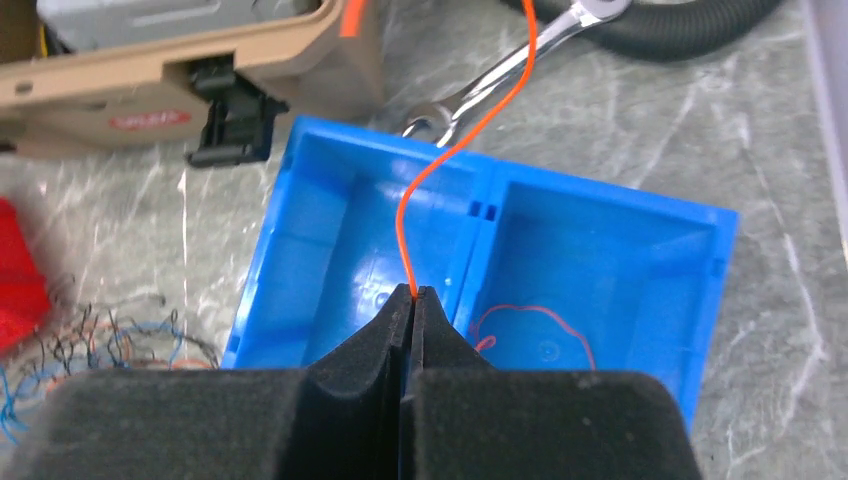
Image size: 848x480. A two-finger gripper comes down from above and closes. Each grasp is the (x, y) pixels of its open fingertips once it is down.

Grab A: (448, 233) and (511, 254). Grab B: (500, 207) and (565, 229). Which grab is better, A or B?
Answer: A

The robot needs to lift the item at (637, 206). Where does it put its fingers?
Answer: [[521, 142], [535, 232]]

